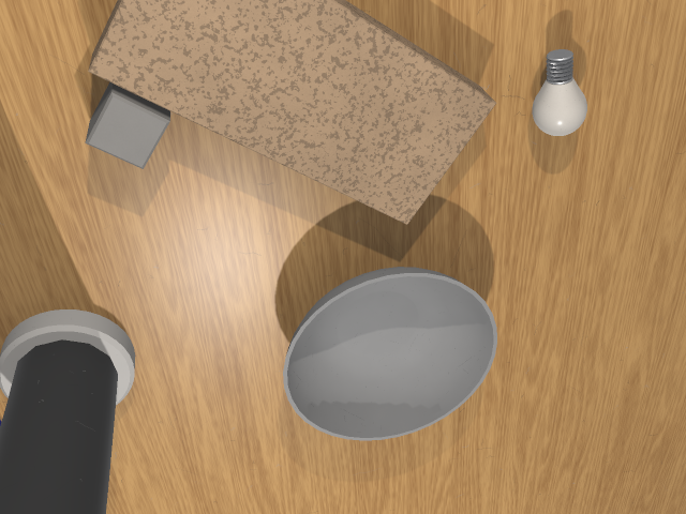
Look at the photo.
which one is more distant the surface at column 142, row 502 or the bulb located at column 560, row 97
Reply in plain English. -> The more distant is the surface at column 142, row 502.
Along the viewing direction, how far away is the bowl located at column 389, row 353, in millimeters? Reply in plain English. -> 578 mm.
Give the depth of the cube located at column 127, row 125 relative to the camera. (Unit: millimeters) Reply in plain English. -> Looks like 398 mm.
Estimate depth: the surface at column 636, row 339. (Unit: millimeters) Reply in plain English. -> It's 638 mm away.
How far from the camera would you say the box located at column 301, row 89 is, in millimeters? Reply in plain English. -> 409 mm or so.
